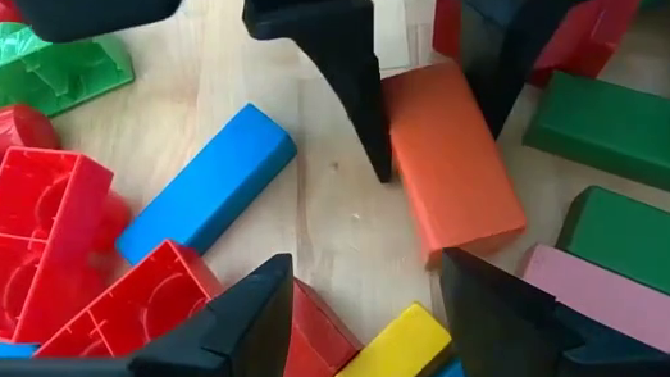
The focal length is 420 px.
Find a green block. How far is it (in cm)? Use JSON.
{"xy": [18, 71], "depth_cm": 17.5}
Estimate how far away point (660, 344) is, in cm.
11.0
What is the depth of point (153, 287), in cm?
12.9
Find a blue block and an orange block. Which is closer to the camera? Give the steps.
Blue block: at (218, 184), depth ≈ 15.2 cm
Orange block: at (468, 213), depth ≈ 11.6 cm
Compare the depths: 11.6 < 15.2
Answer: orange block
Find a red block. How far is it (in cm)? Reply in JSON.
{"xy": [169, 285], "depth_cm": 13.1}
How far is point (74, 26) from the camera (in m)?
0.082
